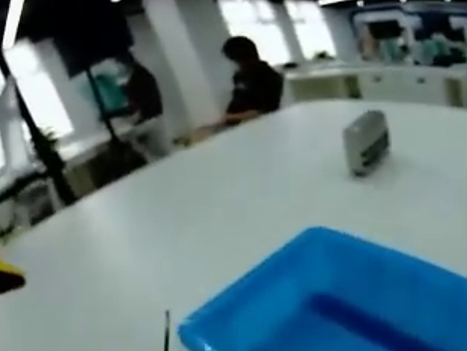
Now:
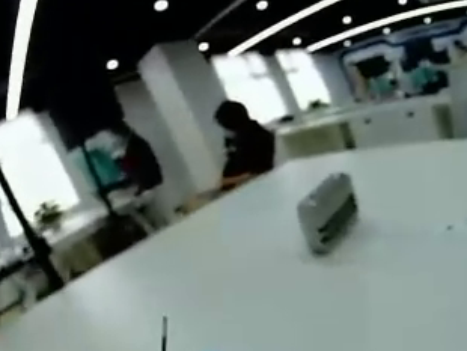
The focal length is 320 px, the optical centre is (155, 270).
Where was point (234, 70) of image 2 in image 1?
[240, 13]
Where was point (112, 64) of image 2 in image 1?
out of view
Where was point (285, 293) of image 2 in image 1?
[335, 203]
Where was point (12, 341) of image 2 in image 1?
[34, 251]
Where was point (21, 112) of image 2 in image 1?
[18, 42]
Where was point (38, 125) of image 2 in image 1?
[34, 55]
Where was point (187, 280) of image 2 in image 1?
[228, 190]
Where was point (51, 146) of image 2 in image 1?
[48, 76]
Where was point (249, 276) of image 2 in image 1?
[294, 188]
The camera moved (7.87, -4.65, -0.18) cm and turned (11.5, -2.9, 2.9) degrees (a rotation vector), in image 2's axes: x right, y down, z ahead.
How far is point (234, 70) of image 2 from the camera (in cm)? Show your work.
In image 1: (240, 13)
Lens distortion: too large to triangulate
Depth ≈ 432.1 cm
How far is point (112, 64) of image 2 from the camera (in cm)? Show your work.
In image 1: out of view, so can't triangulate
Depth ≈ 355.7 cm
